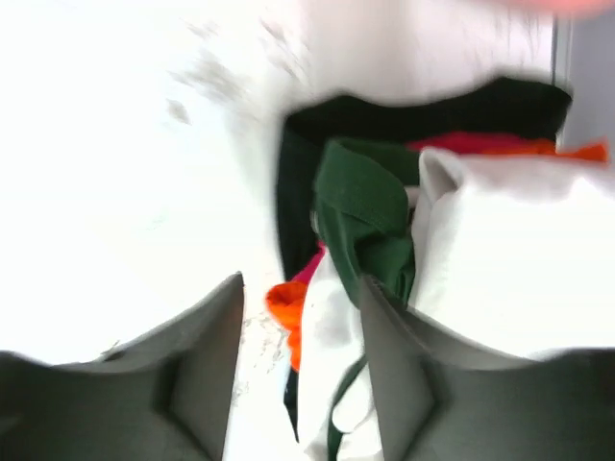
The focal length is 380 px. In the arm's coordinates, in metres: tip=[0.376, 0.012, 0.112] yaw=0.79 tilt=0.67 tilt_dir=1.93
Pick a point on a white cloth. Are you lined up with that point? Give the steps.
White cloth: pixel (513, 232)
Spot straight below the gripper: (251, 223)
Offset right in the image ≈ 0.084 m
Offset up in the image ≈ 0.018 m (measured in the arm's xy plane; from this camera angle, the point appears below the landing spot)
Image right, in the arm's axes = (cos(yaw), sin(yaw)) = (cos(0.79), sin(0.79)) = (0.704, 0.710)
Image up, in the arm's axes = (-sin(yaw), cos(yaw)) = (-0.710, 0.704)
Move = offset right · image right + offset up · image up = 0.084 · (0.704, 0.710) + 0.018 · (-0.710, 0.704) = (0.046, 0.072) m
Target = tip + move = (0.376, 0.012) + (0.046, 0.072) = (0.422, 0.084) m
Length of the move = √(0.046² + 0.072²) = 0.085 m
Lined up (within 0.02 m)? 0.085 ≥ 0.02, so no
